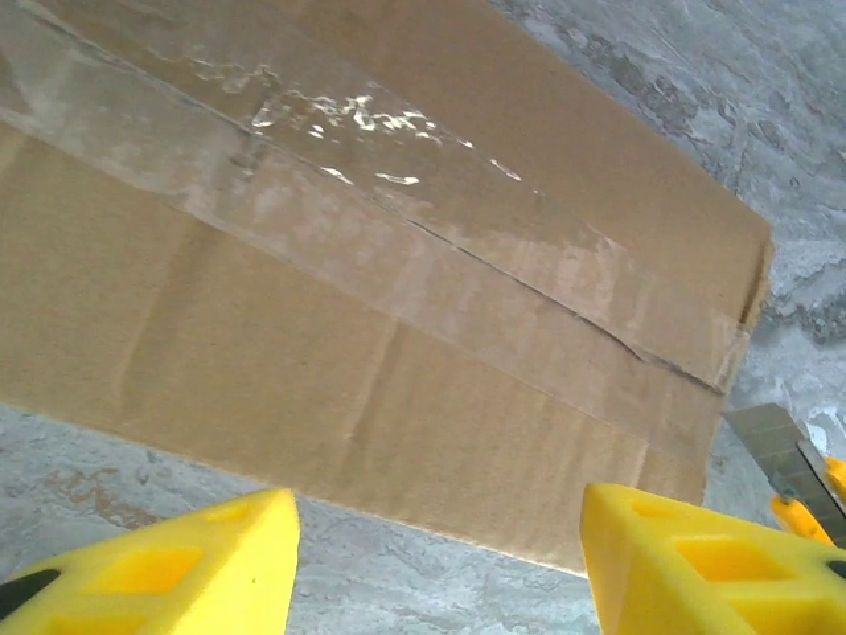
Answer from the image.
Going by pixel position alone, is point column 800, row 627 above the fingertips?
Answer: No.
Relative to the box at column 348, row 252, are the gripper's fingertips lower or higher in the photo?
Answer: In the photo, the gripper's fingertips appear lower than the box at column 348, row 252.
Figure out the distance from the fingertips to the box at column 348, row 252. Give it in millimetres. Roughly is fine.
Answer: Distance is 61 millimeters.
